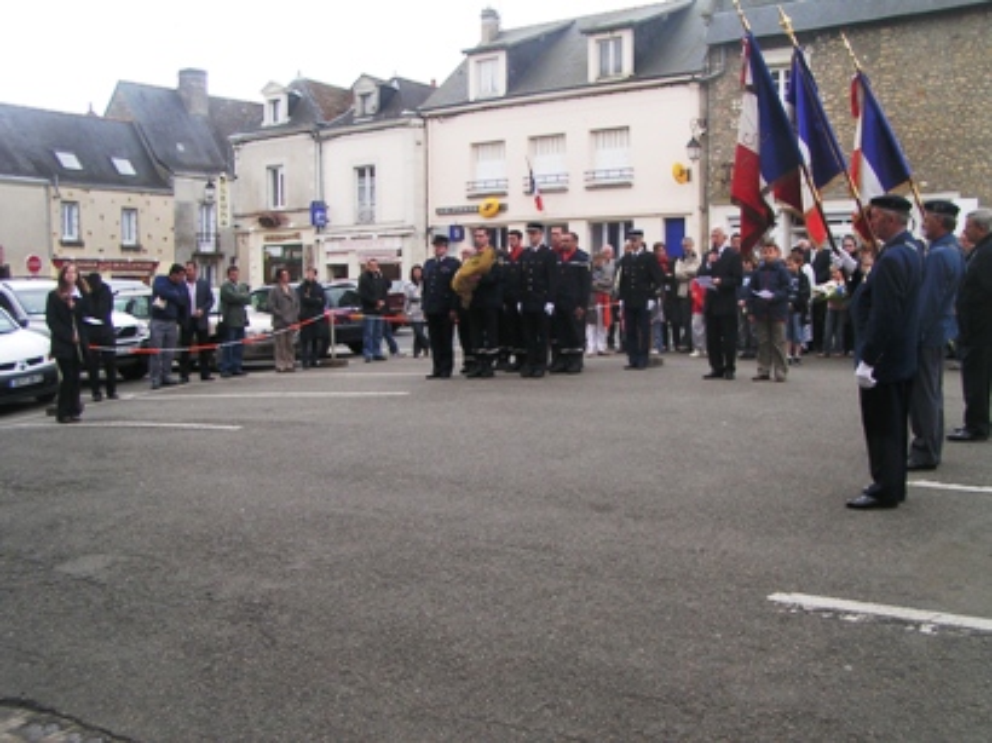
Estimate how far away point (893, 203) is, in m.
5.992
